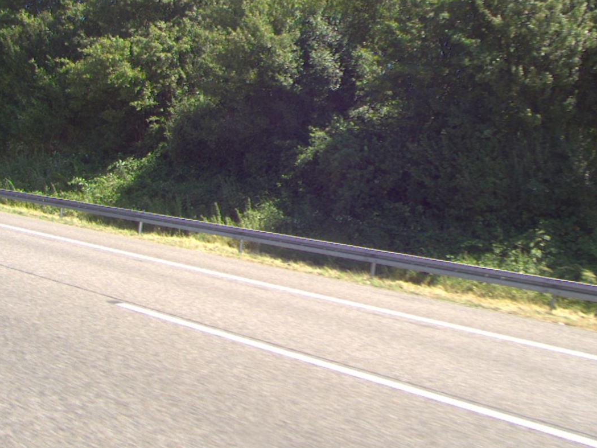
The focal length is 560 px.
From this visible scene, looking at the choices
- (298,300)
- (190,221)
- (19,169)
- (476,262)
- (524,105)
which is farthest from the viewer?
(19,169)

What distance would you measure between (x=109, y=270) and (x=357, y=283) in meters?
5.62

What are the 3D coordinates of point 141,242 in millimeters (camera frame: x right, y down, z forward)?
(-4514, 501, 16207)

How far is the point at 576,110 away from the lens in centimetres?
1833

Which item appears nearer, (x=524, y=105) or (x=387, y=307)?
(x=387, y=307)

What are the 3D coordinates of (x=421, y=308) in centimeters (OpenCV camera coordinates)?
(227, 149, 1044)

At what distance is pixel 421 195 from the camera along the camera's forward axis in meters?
17.4

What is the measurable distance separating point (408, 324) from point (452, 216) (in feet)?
29.8

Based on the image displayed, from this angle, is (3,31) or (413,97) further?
(3,31)

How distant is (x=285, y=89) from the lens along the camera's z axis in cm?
1908

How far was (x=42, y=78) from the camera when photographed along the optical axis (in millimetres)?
27362

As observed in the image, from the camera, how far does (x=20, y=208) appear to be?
2365 centimetres

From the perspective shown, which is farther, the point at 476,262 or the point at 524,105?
the point at 524,105

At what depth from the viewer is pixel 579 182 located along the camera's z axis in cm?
1536

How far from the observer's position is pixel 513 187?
1606 cm

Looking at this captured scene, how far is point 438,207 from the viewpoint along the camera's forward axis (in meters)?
17.6

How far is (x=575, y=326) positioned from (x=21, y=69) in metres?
27.7

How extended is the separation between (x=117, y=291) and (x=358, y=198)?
34.2 ft

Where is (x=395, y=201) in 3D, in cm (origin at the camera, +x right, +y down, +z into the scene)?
(314, -69, 1811)

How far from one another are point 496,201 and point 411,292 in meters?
5.69

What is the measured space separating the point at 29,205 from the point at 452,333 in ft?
66.4

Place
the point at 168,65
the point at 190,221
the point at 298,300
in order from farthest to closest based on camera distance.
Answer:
the point at 168,65 > the point at 190,221 > the point at 298,300

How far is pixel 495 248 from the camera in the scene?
15.1m
